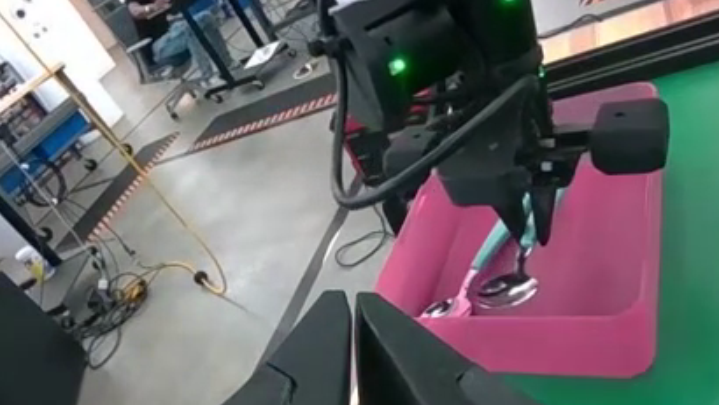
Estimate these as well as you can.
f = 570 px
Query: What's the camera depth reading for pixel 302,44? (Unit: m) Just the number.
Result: 4.61
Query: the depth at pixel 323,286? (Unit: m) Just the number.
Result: 2.11
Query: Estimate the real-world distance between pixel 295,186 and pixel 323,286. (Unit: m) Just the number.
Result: 0.87
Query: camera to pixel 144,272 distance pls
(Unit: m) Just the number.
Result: 2.88
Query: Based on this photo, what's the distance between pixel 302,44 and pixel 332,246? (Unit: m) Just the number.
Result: 2.76
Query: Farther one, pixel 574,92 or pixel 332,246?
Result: pixel 332,246
